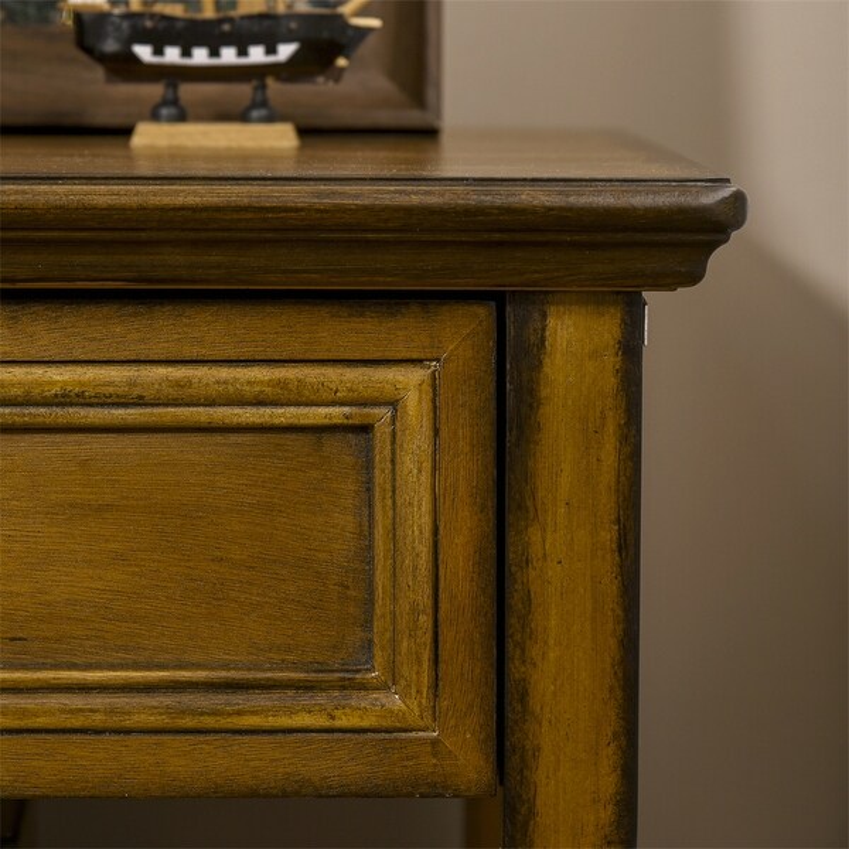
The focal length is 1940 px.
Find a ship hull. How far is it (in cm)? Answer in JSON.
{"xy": [218, 45], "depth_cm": 65.8}
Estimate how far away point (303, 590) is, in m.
0.484
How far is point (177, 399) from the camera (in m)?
0.475
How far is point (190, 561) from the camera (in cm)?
48.2
